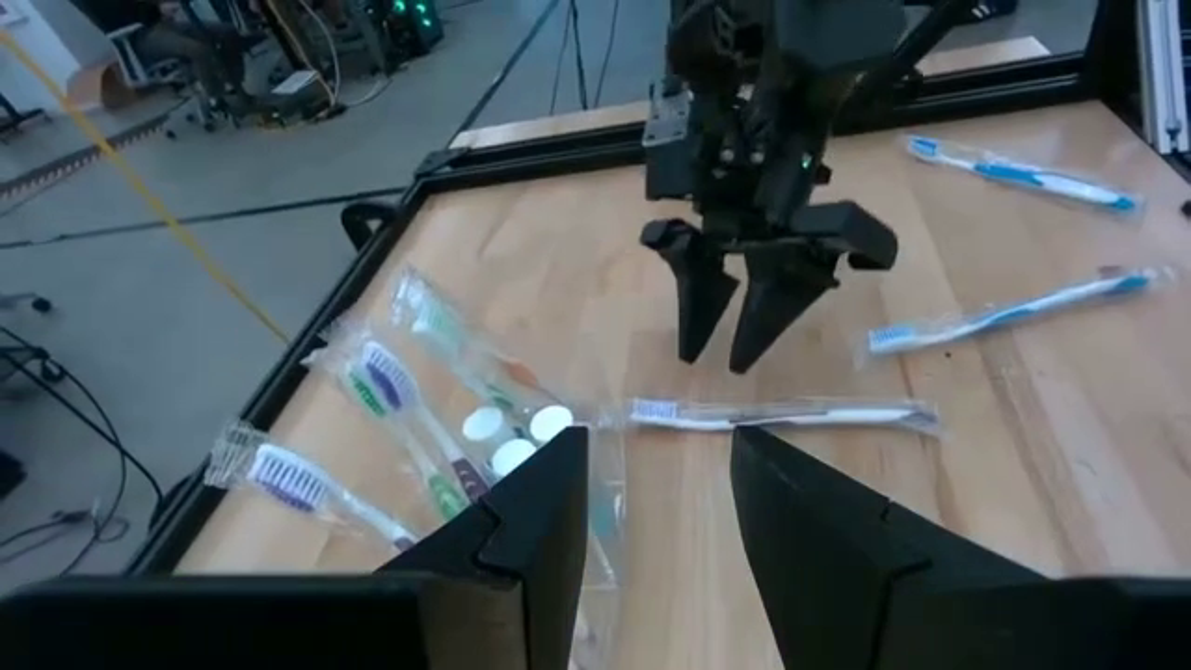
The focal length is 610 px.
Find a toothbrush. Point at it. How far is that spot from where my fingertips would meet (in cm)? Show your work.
Where the fingertips would meet: pixel (656, 446), depth ≈ 11.0 cm
Toothbrush: pixel (899, 337), depth ≈ 40.8 cm
Ahead = object depth - fingertip depth = 40.8 - 11.0 = 29.8 cm
Right of the fingertips ≈ 19.3 cm
Down from the fingertips ≈ -2.1 cm
Distance = √(ahead² + right² + down²) = √(29.8² + 19.3² + (-2.1)²) = 35.6 cm
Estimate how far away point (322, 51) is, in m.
4.218
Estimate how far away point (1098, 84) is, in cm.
56.1
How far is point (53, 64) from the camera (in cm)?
465.6
